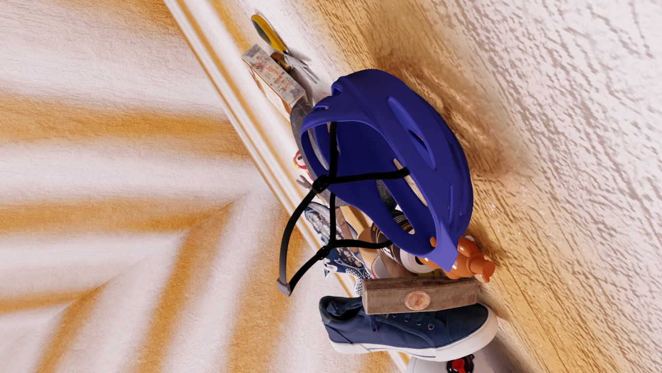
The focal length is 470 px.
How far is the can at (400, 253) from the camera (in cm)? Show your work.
Edges: (393, 211), (431, 272)
Actual size ≈ 10.8 cm
Apparent size = √((431 − 393)² + (272 − 211)²) = 72 px
Depth = focal length × actual size ÷ apparent size = 470 × 10.8 ÷ 72 = 70.5 cm
